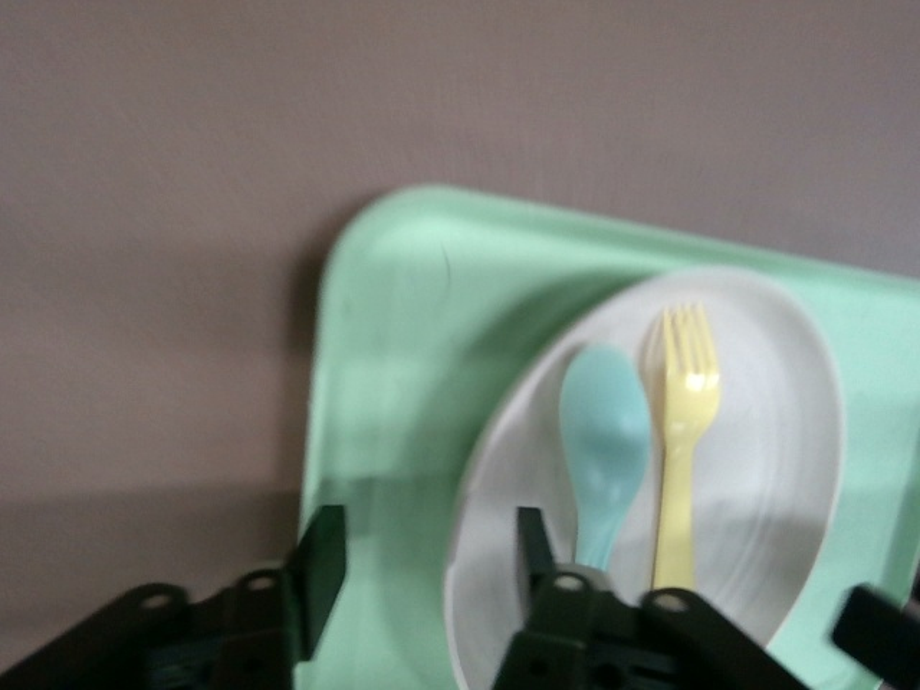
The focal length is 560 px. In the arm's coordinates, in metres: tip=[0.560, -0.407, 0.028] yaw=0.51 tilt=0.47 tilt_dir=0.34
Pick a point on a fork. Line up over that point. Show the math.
Fork: at (692, 365)
Where the gripper would land: (414, 544)
Gap right in the picture ≈ 0.099 m
Gap up in the picture ≈ 0.049 m
Picture right, in the arm's axes = (cos(yaw), sin(yaw)) = (cos(0.51), sin(0.51)) = (0.873, 0.488)
Picture up, in the arm's axes = (-sin(yaw), cos(yaw)) = (-0.488, 0.873)
Move = gap right · picture right + gap up · picture up = 0.099 · (0.873, 0.488) + 0.049 · (-0.488, 0.873) = (0.063, 0.091) m
New position = tip + move = (0.560, -0.407) + (0.063, 0.091) = (0.623, -0.316) m
Length of the move = √(0.063² + 0.091²) = 0.111 m
Already lined up (within 0.02 m)? 0.111 ≥ 0.02, so no
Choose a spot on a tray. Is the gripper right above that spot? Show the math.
Tray: at (452, 283)
Where the gripper would land: (414, 544)
Gap right in the picture ≈ 0.013 m
Gap up in the picture ≈ 0.081 m
Picture right, in the arm's axes = (cos(yaw), sin(yaw)) = (cos(0.51), sin(0.51)) = (0.873, 0.488)
Picture up, in the arm's axes = (-sin(yaw), cos(yaw)) = (-0.488, 0.873)
Move = gap right · picture right + gap up · picture up = 0.013 · (0.873, 0.488) + 0.081 · (-0.488, 0.873) = (-0.028, 0.077) m
New position = tip + move = (0.560, -0.407) + (-0.028, 0.077) = (0.532, -0.330) m
Length of the move = √((-0.028)² + 0.077²) = 0.082 m
Lined up (within 0.02 m)? 0.082 ≥ 0.02, so no
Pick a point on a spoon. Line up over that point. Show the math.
Spoon: at (605, 424)
Where the gripper would land: (414, 544)
Gap right in the picture ≈ 0.056 m
Gap up in the picture ≈ 0.036 m
Picture right, in the arm's axes = (cos(yaw), sin(yaw)) = (cos(0.51), sin(0.51)) = (0.873, 0.488)
Picture up, in the arm's axes = (-sin(yaw), cos(yaw)) = (-0.488, 0.873)
Move = gap right · picture right + gap up · picture up = 0.056 · (0.873, 0.488) + 0.036 · (-0.488, 0.873) = (0.031, 0.059) m
New position = tip + move = (0.560, -0.407) + (0.031, 0.059) = (0.591, -0.348) m
Length of the move = √(0.031² + 0.059²) = 0.067 m
Already lined up (within 0.02 m)? 0.067 ≥ 0.02, so no
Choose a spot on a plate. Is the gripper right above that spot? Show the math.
Plate: at (768, 460)
Where the gripper would land: (414, 544)
Gap right in the picture ≈ 0.153 m
Gap up in the picture ≈ 0.003 m
Picture right, in the arm's axes = (cos(yaw), sin(yaw)) = (cos(0.51), sin(0.51)) = (0.873, 0.488)
Picture up, in the arm's axes = (-sin(yaw), cos(yaw)) = (-0.488, 0.873)
Move = gap right · picture right + gap up · picture up = 0.153 · (0.873, 0.488) + 0.003 · (-0.488, 0.873) = (0.132, 0.077) m
New position = tip + move = (0.560, -0.407) + (0.132, 0.077) = (0.692, -0.330) m
Length of the move = √(0.132² + 0.077²) = 0.153 m
Lined up (within 0.02 m)? 0.153 ≥ 0.02, so no
